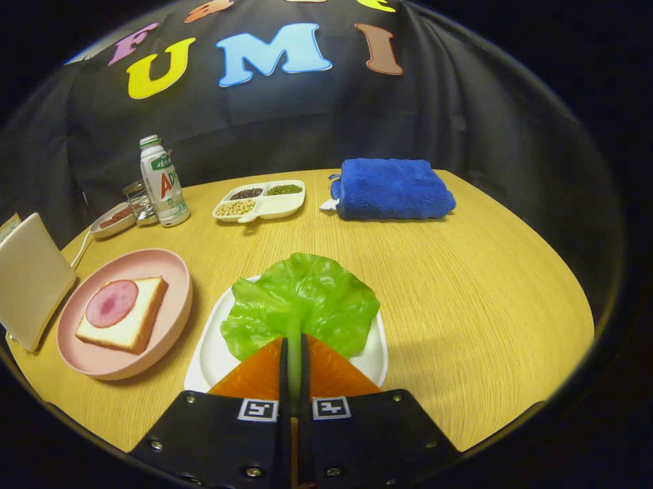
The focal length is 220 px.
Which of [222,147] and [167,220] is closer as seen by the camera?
[167,220]

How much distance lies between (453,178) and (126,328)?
72.1 cm

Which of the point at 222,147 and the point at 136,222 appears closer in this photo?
the point at 136,222

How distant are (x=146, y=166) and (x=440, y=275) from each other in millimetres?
467

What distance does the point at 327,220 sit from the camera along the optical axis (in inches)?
12.74

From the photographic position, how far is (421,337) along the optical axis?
153 millimetres

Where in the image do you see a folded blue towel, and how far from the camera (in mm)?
(393, 189), 294 mm

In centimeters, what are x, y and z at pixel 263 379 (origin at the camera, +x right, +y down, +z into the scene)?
(-2.7, 7.3, 8.4)

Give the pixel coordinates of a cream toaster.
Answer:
(26, 279)

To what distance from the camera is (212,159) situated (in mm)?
599

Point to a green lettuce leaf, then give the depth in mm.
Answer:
(300, 298), 164 mm

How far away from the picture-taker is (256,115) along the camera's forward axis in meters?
0.543

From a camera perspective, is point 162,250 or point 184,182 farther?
point 184,182

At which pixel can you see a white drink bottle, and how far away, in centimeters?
(162, 180), 29.4 centimeters

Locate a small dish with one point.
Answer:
(113,221)

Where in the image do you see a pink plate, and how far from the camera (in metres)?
[168, 272], 0.210 metres

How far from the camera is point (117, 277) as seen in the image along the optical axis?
200mm

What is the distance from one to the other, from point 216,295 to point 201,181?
0.613 m

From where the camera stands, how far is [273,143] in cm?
60.1

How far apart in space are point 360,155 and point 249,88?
0.430 meters

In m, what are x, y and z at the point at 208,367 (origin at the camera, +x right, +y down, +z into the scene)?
(-0.082, 0.102, 0.120)

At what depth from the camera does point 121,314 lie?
5.29 inches

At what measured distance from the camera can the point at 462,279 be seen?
205 mm
